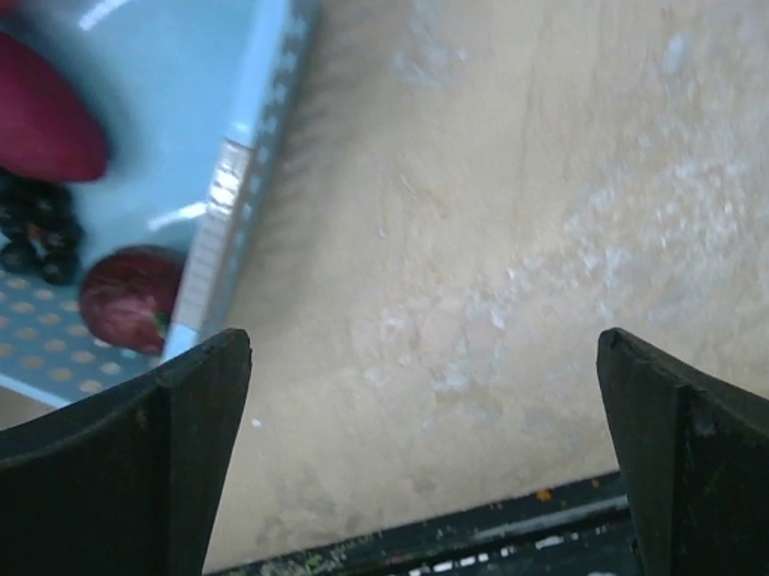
**What's the lateral misalignment of the blue basket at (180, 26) relative to the jaws?**
4.5 in to the left

**How far is the maroon sweet potato at (6, 100) from the end effector fingertips?**
9.0 in

**How far in front of the end effector tip, along its axis, is the blue basket?**
7.3 in

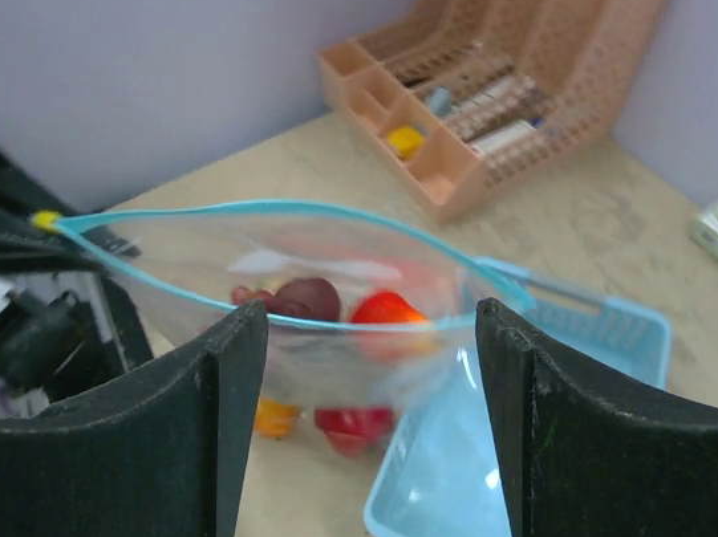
**What's the lateral misalignment of the blue basket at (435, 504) relative to the jaws?**
2.4 in to the right

**How far in front of the end effector tip, along its axis, is the blue basket?**
1.7 in

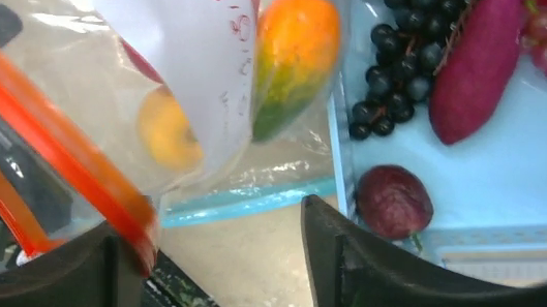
**What's the lateral misalignment of the sweet potato at (476, 73) relative to the jaws?**
6.9 in to the right

**How far in front of the end effector tip, along its axis, is the sweet potato at (476, 73)?**
5.6 in

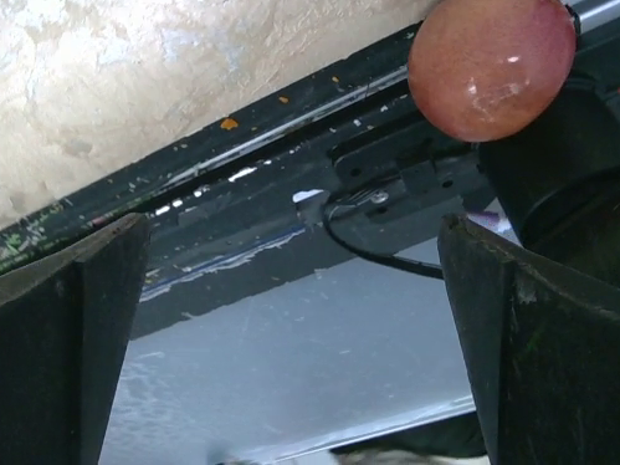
**What's the lateral misalignment of the red-orange fruit relative to the jaws?**
2.7 in to the right

**How far in front of the end effector tip, along its axis, is the red-orange fruit?**
2.3 in

